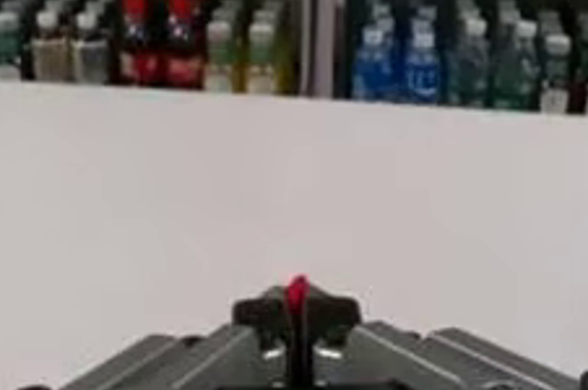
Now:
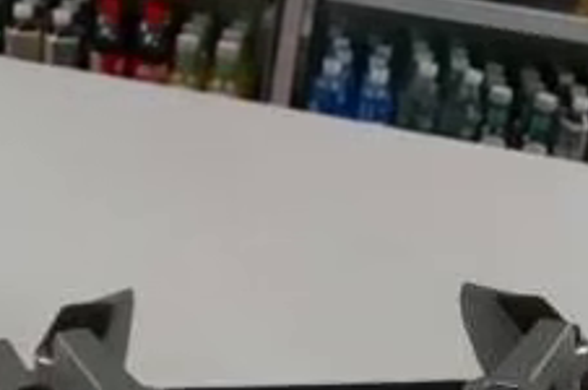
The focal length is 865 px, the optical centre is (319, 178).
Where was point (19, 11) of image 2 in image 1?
[43, 21]
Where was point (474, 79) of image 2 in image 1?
[527, 31]
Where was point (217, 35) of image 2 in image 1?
[249, 18]
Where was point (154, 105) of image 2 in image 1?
[158, 114]
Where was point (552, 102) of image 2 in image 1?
out of view
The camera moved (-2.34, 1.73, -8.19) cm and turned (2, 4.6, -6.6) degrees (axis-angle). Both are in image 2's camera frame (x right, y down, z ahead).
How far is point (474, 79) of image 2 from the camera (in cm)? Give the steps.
In image 1: (527, 31)
Lens distortion: small
With the camera's turn undone = (527, 31) rotated by (-2, -4.6, 6.6) degrees = (467, 84)
Disparity in x = 467 − 474 = -7 px, too small to triangulate
Depth by eye ≈ 149.6 cm
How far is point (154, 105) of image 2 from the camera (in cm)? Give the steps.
In image 1: (158, 114)
Lens distortion: small
With the camera's turn undone = (158, 114) rotated by (-2, -4.6, 6.6) degrees = (92, 121)
Disparity in x = 92 − 154 = -62 px
Pixels from centre = 92 − 319 = -227 px
Depth = (focal length × move right − pixels from centre × move ahead) ÷ disparity = (865 × (-2.34) − (-227) × (-8.19)) ÷ (-62) = (-2024.1 − 1859.13) ÷ (-62) = -3883.23 ÷ (-62) = 62.6 cm
